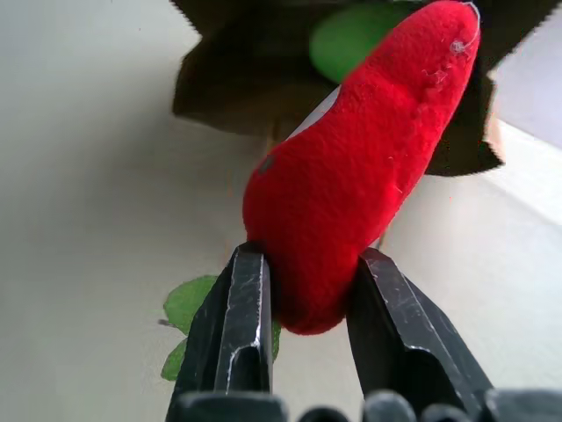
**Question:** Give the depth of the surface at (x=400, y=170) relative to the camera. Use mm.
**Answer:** Approx. 84 mm.

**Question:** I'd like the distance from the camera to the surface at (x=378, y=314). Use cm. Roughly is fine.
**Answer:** Approx. 7 cm.

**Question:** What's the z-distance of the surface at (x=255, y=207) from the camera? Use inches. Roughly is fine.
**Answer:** Approx. 3 in.

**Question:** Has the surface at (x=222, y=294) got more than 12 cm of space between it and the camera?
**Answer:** No.

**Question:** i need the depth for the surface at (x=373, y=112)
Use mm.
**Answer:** Approx. 84 mm.

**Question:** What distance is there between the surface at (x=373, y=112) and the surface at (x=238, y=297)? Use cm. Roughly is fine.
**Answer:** Approx. 5 cm.

